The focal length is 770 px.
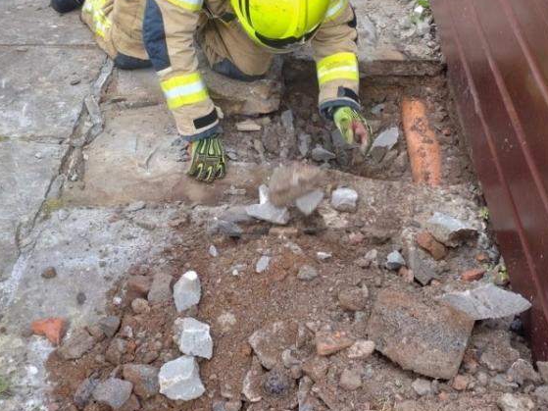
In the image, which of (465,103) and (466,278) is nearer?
(466,278)

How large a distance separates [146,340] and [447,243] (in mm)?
1158

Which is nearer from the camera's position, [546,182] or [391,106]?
[546,182]

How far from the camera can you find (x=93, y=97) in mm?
3930

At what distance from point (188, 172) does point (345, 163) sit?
83cm

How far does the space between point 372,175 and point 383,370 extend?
1645 millimetres

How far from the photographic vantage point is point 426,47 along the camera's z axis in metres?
4.16

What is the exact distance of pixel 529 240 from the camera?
2504 mm

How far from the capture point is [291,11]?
2.88m

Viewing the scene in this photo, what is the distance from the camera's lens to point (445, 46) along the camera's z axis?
3.98 metres

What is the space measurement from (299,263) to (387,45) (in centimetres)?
188

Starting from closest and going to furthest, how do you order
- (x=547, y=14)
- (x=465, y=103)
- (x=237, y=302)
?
(x=547, y=14) < (x=237, y=302) < (x=465, y=103)

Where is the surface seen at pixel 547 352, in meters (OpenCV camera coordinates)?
(0.83, 0.45, 2.29)

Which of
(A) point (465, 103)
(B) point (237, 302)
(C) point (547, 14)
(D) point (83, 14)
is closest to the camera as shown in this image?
(C) point (547, 14)

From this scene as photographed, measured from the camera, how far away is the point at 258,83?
3871 mm

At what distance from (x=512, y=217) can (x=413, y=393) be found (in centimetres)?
84

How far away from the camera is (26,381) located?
102 inches

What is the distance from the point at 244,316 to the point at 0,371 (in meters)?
0.81

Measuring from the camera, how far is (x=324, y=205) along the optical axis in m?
3.13

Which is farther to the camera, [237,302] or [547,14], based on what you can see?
[237,302]

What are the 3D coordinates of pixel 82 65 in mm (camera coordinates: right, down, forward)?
(-1019, -753, 4188)

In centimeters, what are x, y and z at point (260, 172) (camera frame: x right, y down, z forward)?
(-6, -15, 346)

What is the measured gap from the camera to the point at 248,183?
3.38 meters
